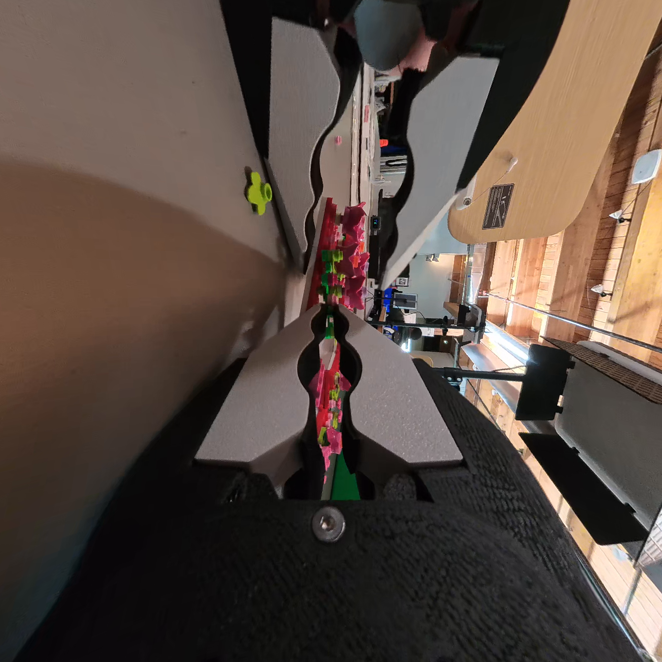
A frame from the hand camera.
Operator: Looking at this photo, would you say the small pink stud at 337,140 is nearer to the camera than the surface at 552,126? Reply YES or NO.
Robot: YES
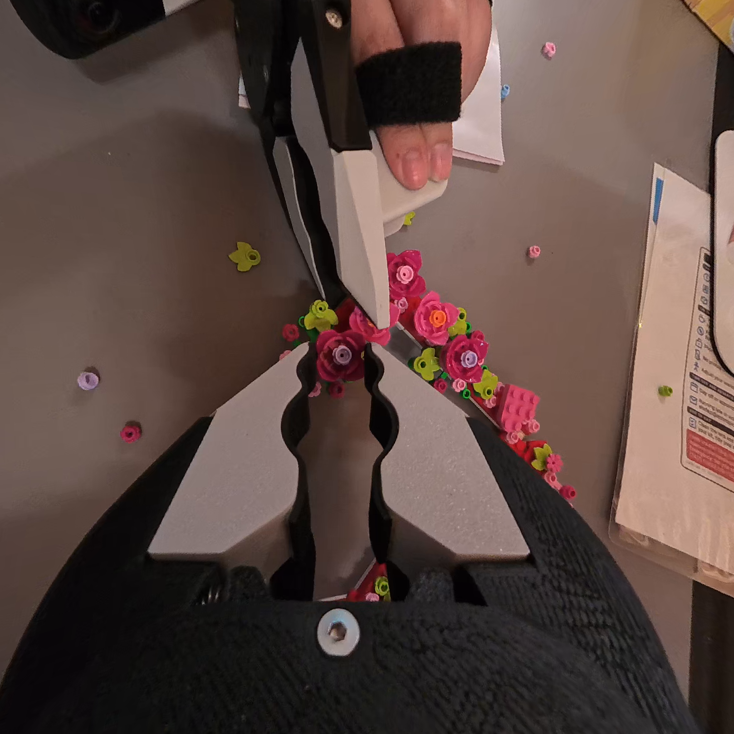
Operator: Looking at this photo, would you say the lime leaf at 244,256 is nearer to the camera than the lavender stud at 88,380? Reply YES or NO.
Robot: NO
